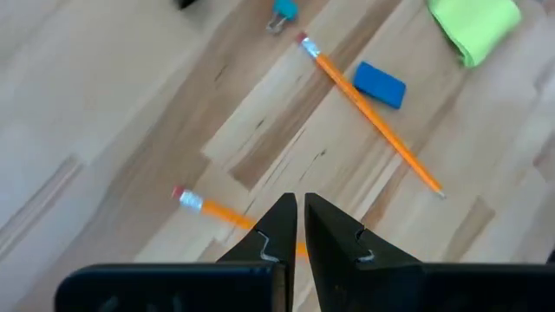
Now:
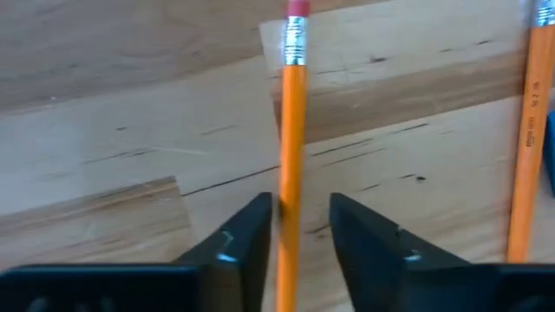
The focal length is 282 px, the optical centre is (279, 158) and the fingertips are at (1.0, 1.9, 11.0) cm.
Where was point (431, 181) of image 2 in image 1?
[328, 151]
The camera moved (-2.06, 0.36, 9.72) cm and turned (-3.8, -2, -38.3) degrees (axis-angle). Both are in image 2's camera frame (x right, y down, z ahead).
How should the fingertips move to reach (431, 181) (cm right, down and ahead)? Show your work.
In image 1: (328, 151)
Lens distortion: small
With the camera's turn undone = (328, 151) rotated by (3.8, 2, 38.3) degrees = (337, 169)
Shift in x = 337 − 431 = -94 px
Pixels from centre = 337 − 279 = 58 px
Depth = (focal length × move right − pixels from centre × move ahead) ÷ shift = (282 × (-2.06) − 58 × 9.72) ÷ (-94) = (-580.92 − 563.76) ÷ (-94) = -1144.68 ÷ (-94) = 12.2 cm
Right of the camera = (x − centre x) × depth ÷ focal length = (431 − 279) × 12.2 ÷ 282 = 6.6 cm
Down from the camera = (y − centre y) × depth ÷ focal length = (181 − 158) × 12.2 ÷ 282 = 1.0 cm
From the fingertips = (right, down, depth) − fingertips = (6.6, 1.0, 12.2) − (1.0, 1.9, 11.0) = (5.6, -0.9, 1.2) cm
Would closing now pinch that exact spot? no
